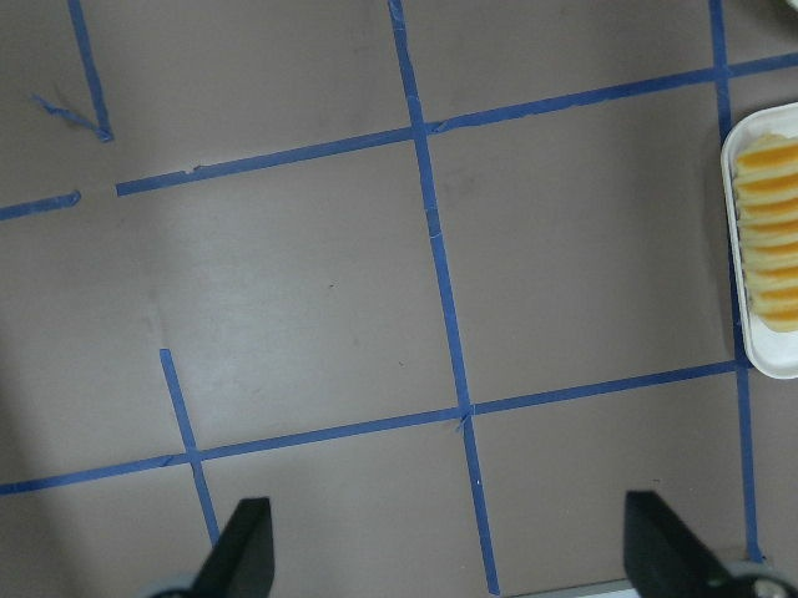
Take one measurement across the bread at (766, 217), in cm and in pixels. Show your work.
Real size ≈ 14.7 cm
Opposite edges: (766, 135), (766, 324)
Apparent size = 324 - 135 = 189 px
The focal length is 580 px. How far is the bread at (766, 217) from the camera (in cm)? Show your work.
Distance from the camera = focal length · real size / apparent size = 580 · 14.7 / 189 = 45.1 cm
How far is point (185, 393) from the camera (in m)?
0.506
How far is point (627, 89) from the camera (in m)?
0.451
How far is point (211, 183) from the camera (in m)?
0.469
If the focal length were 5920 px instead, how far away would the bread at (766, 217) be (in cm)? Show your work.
Distance from the camera = focal length · real size / apparent size = 5920 · 14.7 / 189 = 460.4 cm
